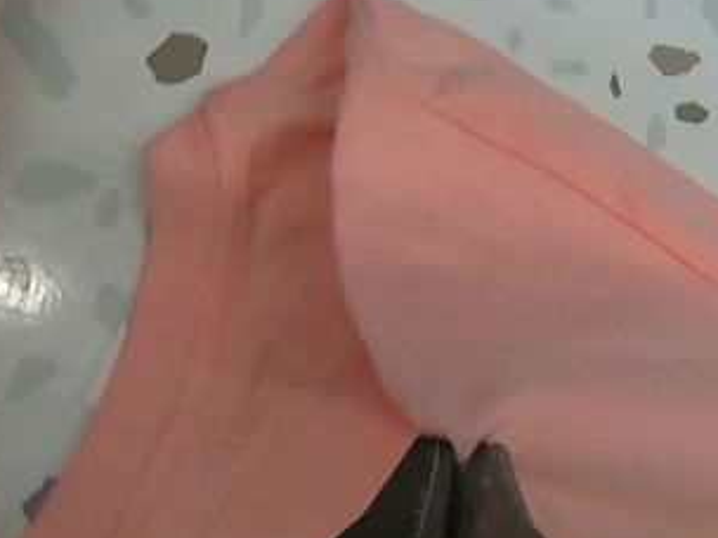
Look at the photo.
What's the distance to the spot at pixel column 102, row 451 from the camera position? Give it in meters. approximately 0.274 m
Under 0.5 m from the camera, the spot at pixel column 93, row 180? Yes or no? yes
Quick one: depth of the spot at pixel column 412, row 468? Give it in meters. approximately 0.128 m
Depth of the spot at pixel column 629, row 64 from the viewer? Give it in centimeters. approximately 32.3 cm
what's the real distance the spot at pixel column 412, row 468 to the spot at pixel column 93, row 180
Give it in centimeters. approximately 18.5 cm
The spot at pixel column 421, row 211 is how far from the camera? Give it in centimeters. approximately 25.7 cm
